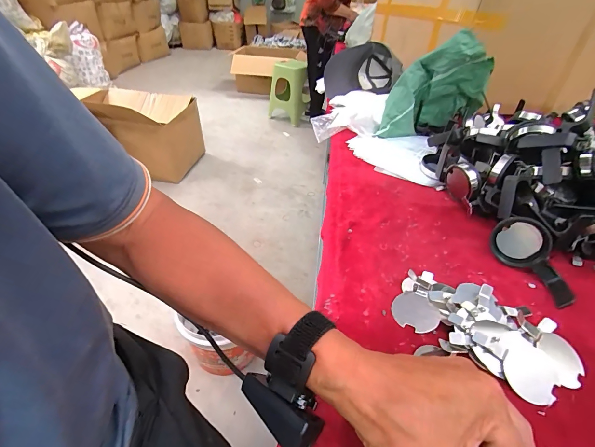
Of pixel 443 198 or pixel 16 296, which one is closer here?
pixel 16 296

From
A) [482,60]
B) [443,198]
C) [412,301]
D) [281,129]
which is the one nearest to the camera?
[412,301]

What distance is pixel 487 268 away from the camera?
44.1cm

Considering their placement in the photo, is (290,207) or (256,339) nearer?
(256,339)

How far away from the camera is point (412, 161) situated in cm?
66.3

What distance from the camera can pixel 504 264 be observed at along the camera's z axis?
447mm

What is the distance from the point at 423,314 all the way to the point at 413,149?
17.94 inches

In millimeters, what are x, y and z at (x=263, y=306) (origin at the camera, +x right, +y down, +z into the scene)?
(-27, 64, 239)

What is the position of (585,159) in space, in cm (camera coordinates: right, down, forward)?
(43.6, -9.8, 47.0)

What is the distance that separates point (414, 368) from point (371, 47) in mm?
985

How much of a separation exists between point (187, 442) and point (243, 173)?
166.2 cm

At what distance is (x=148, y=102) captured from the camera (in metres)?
1.732

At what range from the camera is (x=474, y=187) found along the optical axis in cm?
52.6

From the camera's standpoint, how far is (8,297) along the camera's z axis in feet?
0.614

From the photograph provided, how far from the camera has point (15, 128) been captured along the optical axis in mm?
189

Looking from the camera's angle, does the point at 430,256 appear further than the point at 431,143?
No

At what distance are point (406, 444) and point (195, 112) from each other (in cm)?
181.0

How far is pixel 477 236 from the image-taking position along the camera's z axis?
0.488 meters

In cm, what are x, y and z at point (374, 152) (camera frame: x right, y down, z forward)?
(17.3, -15.9, 69.6)

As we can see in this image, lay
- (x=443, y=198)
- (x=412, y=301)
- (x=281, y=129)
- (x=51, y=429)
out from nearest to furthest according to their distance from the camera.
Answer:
(x=51, y=429)
(x=412, y=301)
(x=443, y=198)
(x=281, y=129)

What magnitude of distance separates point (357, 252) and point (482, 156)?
41.3 cm

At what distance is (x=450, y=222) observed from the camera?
513 millimetres

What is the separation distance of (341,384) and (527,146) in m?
0.509
